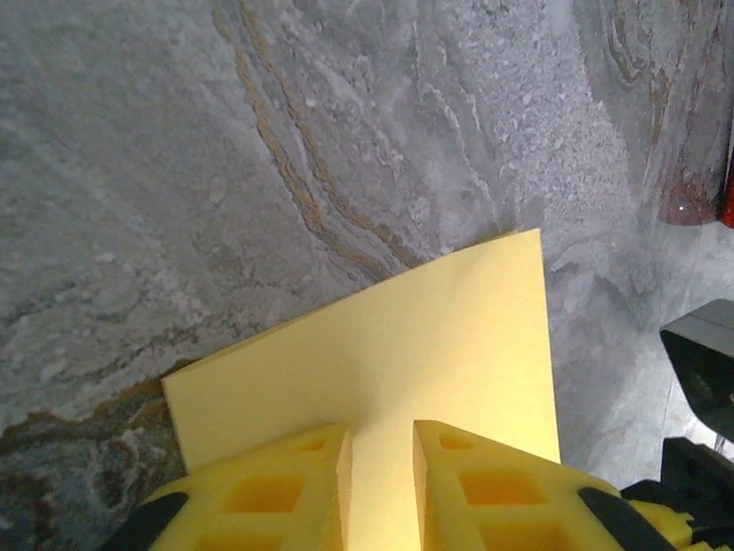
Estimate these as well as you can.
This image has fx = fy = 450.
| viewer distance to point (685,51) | 0.195m |
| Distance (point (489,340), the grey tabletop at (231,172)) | 0.086m |
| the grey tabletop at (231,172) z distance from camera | 0.068m |
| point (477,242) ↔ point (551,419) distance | 0.089m |
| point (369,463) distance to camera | 0.100m |
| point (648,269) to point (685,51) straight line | 0.098m |
